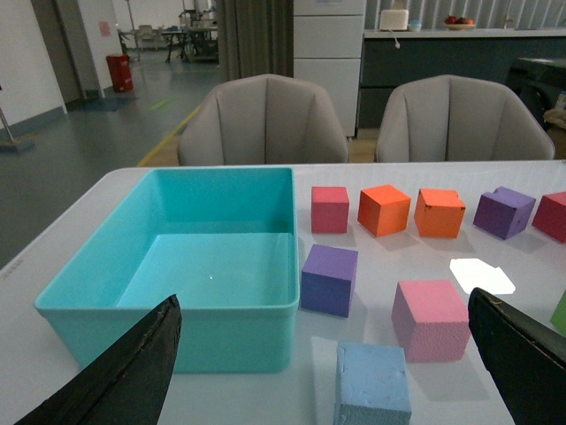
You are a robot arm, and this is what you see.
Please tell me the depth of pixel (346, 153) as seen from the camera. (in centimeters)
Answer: Approximately 95.0 cm
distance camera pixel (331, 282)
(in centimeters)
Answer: Approximately 40.5 cm
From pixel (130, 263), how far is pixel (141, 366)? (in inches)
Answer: Approximately 18.0 in
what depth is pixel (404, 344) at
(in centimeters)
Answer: Approximately 37.4 cm
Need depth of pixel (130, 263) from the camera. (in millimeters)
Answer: Approximately 495 mm
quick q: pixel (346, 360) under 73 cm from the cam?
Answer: Yes
